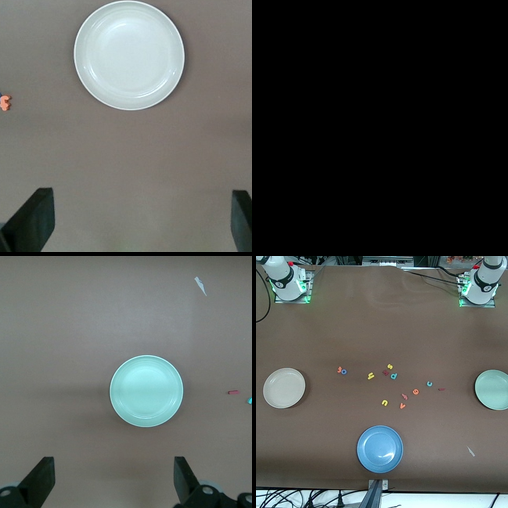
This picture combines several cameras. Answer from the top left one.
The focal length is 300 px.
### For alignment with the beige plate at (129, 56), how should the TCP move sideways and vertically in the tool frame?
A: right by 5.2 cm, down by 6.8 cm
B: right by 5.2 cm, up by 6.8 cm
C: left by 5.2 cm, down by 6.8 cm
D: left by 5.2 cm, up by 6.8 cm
D

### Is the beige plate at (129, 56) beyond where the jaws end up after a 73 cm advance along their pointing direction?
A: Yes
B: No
B

